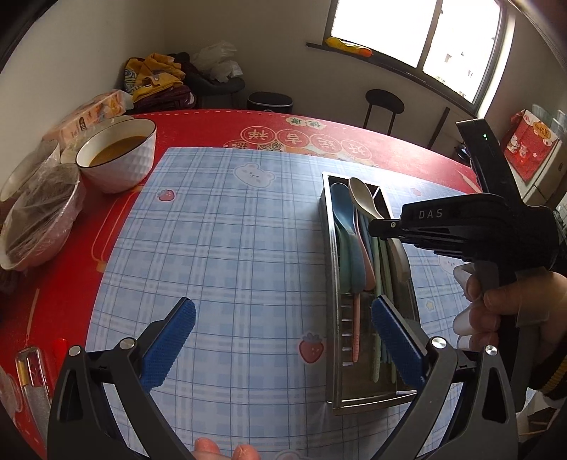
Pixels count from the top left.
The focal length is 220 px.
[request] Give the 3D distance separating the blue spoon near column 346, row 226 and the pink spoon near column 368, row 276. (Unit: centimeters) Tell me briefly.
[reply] I get 6 centimeters.
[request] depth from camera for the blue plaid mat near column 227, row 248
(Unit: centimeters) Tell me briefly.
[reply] Its depth is about 24 centimeters.
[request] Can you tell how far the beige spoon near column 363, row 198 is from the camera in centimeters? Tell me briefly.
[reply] Approximately 25 centimeters.
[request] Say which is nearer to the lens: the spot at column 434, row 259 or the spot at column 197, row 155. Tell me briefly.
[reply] The spot at column 434, row 259, I think.
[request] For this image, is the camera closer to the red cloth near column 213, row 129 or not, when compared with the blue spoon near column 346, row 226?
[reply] No.
